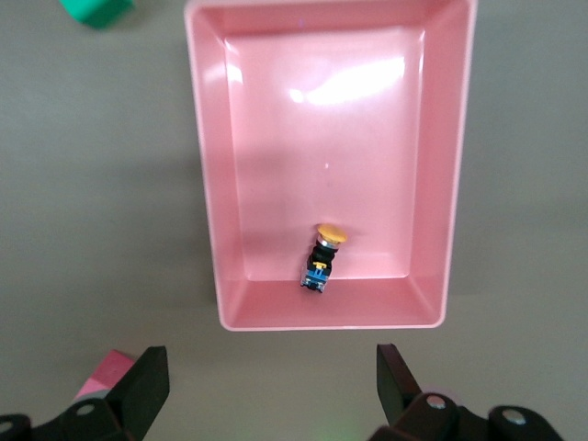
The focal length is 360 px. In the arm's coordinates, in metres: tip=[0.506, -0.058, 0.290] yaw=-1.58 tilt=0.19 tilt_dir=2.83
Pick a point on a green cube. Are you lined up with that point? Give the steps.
Green cube: pixel (103, 14)
Spot straight below the gripper: (297, 201)
Error right in the image ≈ -0.199 m
Error up in the image ≈ 0.207 m
Image right, in the arm's axes = (cos(yaw), sin(yaw)) = (cos(-1.58), sin(-1.58)) = (-0.009, -1.000)
Image up, in the arm's axes = (-sin(yaw), cos(yaw)) = (1.000, -0.009)
Move = error right × image right + error up × image up = -0.199 × (-0.009, -1.000) + 0.207 × (1.000, -0.009) = (0.209, 0.197) m
Goal = tip + move = (0.506, -0.058) + (0.209, 0.197) = (0.715, 0.139) m
Distance to move = √(0.209² + 0.197²) = 0.287 m
Lined up (within 0.02 m)? 0.287 ≥ 0.02, so no
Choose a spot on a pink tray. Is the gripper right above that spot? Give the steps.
Pink tray: pixel (332, 101)
Spot straight below the gripper: (297, 201)
Error right in the image ≈ 0.041 m
Error up in the image ≈ 0.118 m
Image right, in the arm's axes = (cos(yaw), sin(yaw)) = (cos(-1.58), sin(-1.58)) = (-0.009, -1.000)
Image up, in the arm's axes = (-sin(yaw), cos(yaw)) = (1.000, -0.009)
Move = error right × image right + error up × image up = 0.041 × (-0.009, -1.000) + 0.118 × (1.000, -0.009) = (0.118, -0.042) m
Goal = tip + move = (0.506, -0.058) + (0.118, -0.042) = (0.624, -0.100) m
Distance to move = √(0.118² + (-0.042)²) = 0.125 m
Lined up (within 0.02 m)? 0.125 ≥ 0.02, so no
